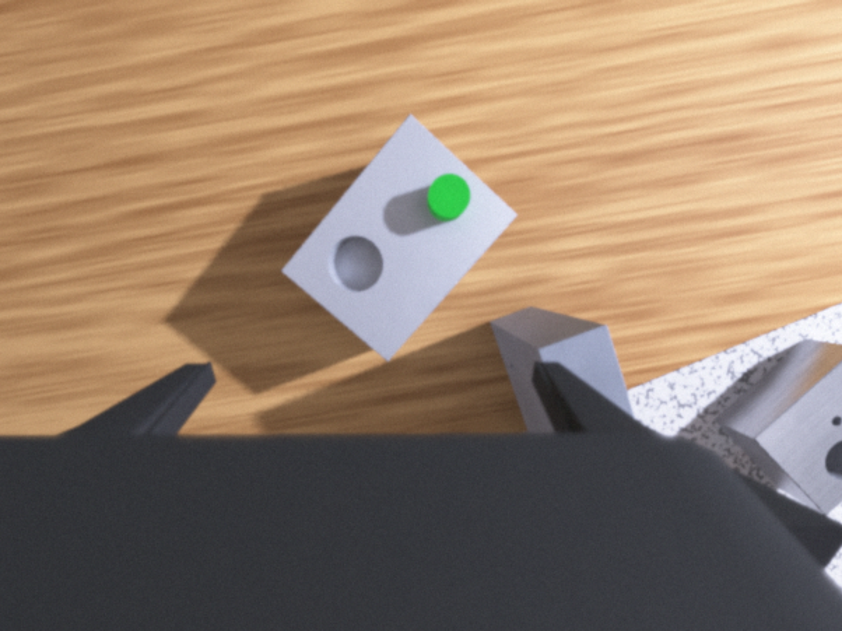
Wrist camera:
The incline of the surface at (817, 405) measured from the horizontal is 0 deg.
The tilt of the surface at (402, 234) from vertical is 90 deg.
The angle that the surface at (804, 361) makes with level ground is 90 deg.
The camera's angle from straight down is 6 deg.
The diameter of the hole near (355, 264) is 2.5 cm.
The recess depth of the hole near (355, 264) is 1.8 cm.
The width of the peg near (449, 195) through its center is 1.7 cm.
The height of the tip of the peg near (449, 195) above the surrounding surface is 1.3 cm.
